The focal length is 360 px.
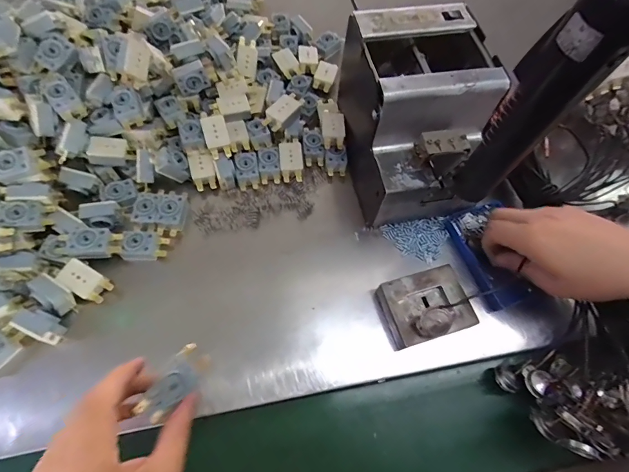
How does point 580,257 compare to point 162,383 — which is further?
point 580,257

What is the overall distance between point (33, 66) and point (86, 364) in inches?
12.85

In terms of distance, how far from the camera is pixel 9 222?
1.158 feet

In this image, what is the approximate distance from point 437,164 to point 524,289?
0.565 feet

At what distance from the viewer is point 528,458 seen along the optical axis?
0.347 metres

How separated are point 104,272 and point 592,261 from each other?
0.461 m

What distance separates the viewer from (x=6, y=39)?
14.36 inches

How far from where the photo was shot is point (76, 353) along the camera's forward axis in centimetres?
35.0

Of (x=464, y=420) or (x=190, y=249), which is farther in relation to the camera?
(x=190, y=249)

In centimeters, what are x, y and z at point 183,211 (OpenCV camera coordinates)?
(-14.8, -2.9, 40.5)

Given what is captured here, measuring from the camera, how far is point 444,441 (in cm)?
34.9

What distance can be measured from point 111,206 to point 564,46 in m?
0.414

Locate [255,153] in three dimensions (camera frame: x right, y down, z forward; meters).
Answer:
(-0.072, -0.100, 0.433)

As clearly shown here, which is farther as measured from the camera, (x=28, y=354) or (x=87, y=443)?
(x=28, y=354)

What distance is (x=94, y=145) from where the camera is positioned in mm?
392

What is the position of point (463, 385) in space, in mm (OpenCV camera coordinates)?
(153, 152, 371)

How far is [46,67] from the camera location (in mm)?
386

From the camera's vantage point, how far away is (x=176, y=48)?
0.428 meters

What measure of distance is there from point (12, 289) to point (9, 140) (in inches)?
6.23

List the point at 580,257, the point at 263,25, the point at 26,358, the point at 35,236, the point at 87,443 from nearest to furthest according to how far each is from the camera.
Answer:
the point at 87,443 → the point at 580,257 → the point at 26,358 → the point at 35,236 → the point at 263,25

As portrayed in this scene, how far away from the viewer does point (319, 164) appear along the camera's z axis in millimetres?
448

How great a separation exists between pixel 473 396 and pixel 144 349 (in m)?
0.348

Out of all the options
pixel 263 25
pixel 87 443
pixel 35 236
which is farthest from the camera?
pixel 263 25
